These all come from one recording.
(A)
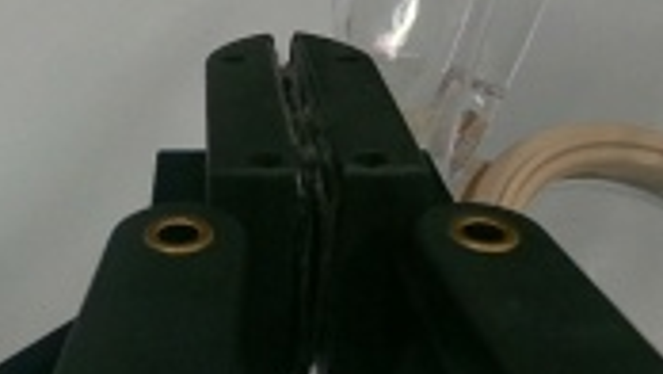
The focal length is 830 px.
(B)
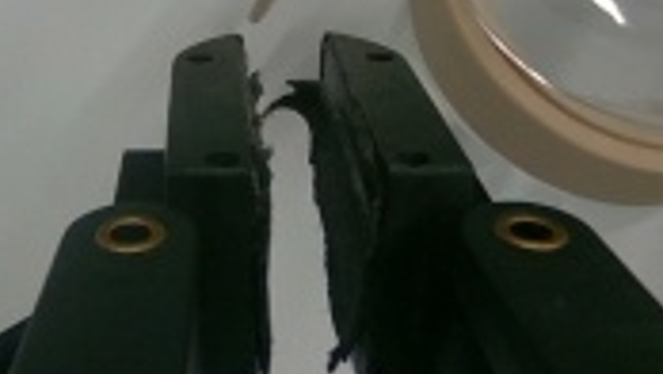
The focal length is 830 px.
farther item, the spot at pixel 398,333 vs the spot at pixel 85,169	the spot at pixel 85,169
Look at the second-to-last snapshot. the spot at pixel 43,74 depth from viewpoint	262 millimeters
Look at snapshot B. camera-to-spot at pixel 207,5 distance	253 millimeters
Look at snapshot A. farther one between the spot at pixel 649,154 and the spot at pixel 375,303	the spot at pixel 649,154
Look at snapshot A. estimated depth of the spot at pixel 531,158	166 millimeters
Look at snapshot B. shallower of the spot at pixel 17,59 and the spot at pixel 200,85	the spot at pixel 200,85
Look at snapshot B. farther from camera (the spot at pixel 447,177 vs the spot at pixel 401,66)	the spot at pixel 401,66
